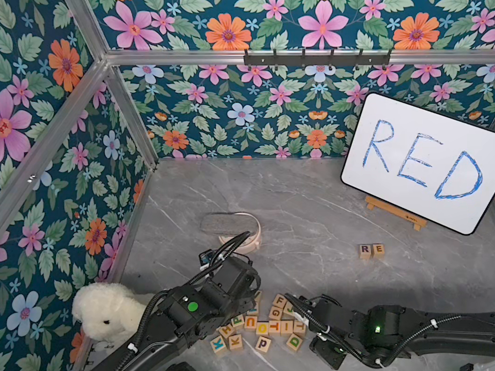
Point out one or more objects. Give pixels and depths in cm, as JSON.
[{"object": "whiteboard with RED written", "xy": [447, 172], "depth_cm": 93.6}, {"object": "wooden block purple P", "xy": [263, 345], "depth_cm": 81.0}]
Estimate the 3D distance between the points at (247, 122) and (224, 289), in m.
0.693
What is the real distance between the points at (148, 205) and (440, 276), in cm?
91.4
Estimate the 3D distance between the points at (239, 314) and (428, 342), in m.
0.364
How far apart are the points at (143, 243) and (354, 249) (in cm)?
62.6
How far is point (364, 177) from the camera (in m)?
1.050
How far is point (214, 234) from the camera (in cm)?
97.3
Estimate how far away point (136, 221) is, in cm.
112.3
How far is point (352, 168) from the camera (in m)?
1.058
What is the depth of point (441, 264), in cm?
96.6
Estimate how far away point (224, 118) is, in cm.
112.3
